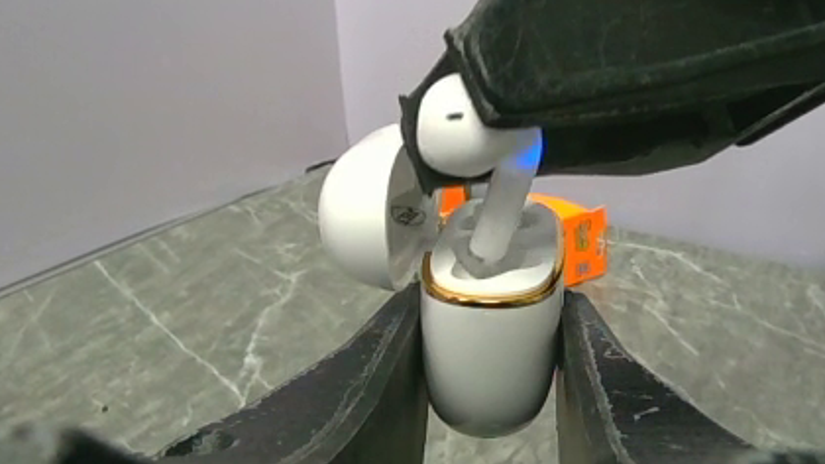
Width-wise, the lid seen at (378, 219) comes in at 2 cm.
